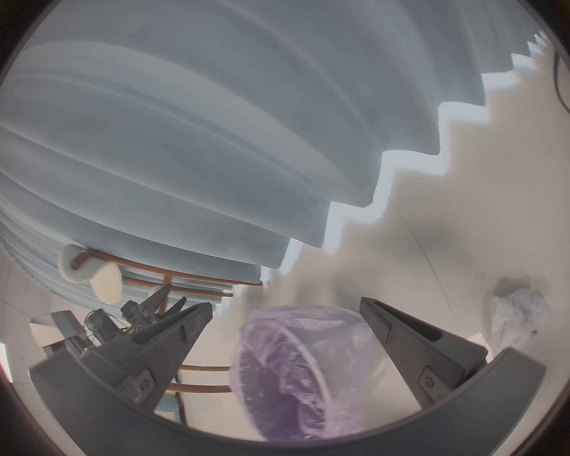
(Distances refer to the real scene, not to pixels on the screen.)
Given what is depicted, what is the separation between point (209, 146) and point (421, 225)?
1.444ft

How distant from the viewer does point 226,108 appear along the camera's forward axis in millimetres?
194

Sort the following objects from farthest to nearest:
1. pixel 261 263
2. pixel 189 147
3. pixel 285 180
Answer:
pixel 261 263, pixel 285 180, pixel 189 147

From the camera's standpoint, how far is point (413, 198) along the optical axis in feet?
0.960

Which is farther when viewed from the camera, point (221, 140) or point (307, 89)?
point (221, 140)

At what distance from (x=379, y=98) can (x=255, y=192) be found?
0.298 m

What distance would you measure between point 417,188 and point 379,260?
0.185 meters

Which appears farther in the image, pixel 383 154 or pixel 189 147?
pixel 383 154

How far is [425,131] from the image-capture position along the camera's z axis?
22.4 centimetres

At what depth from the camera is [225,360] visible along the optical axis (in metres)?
0.786

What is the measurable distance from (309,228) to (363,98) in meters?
0.314

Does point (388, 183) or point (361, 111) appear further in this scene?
point (388, 183)

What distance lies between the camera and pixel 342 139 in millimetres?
244

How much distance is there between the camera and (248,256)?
507 millimetres

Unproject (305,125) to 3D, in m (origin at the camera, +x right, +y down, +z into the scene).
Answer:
(0.028, -0.147, 0.206)

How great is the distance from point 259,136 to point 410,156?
35.6 cm

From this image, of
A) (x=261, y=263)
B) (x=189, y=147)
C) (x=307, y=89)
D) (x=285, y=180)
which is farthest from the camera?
(x=261, y=263)

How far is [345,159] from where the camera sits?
0.265 m

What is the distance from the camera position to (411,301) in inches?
9.73

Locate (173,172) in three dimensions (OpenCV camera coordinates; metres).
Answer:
(-0.187, -0.091, 0.230)

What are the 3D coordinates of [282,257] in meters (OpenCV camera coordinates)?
(-0.010, 0.105, 0.575)

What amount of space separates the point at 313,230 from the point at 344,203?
0.379 ft

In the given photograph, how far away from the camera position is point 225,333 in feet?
2.796
